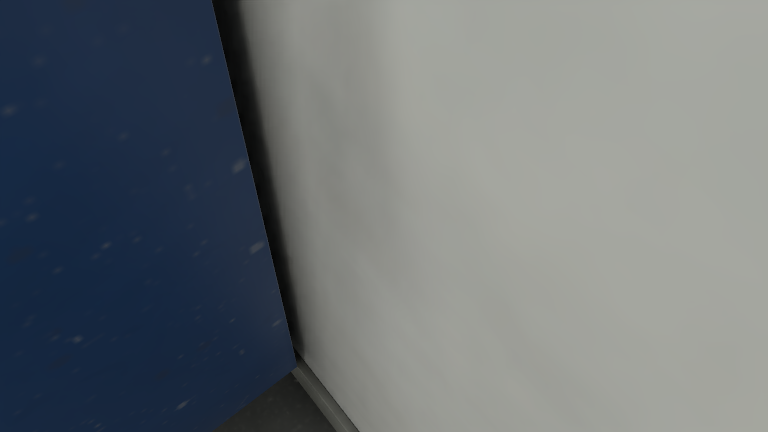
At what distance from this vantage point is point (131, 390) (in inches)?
20.15

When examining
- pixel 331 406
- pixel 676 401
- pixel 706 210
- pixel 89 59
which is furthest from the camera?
pixel 331 406

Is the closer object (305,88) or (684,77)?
(684,77)

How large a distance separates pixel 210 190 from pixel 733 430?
11.61 inches

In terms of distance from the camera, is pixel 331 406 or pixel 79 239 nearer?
pixel 79 239

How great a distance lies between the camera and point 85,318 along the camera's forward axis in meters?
0.40

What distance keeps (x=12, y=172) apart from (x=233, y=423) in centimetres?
65.1

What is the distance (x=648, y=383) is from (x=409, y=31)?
5.22 inches

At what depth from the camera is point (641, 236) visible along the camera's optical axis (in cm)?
16.8

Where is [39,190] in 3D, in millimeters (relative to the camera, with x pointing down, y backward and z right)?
(-12, -294, -156)

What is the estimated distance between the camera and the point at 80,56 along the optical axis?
25.8cm

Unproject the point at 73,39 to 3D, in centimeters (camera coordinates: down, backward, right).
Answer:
(-6.8, -25.0, -11.9)

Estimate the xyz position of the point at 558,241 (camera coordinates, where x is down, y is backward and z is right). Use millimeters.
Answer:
(8, -200, 54)

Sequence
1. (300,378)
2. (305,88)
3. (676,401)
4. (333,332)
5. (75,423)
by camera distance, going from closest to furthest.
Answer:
(676,401), (305,88), (75,423), (333,332), (300,378)

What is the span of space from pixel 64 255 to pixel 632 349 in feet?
0.92

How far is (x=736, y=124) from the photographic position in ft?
0.41

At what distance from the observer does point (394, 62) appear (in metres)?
0.22

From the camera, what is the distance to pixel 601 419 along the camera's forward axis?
245 millimetres

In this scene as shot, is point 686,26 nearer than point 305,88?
Yes

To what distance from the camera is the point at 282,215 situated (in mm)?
471

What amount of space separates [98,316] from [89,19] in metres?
0.22

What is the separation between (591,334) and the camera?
0.21m

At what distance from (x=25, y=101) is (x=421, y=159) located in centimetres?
15.7
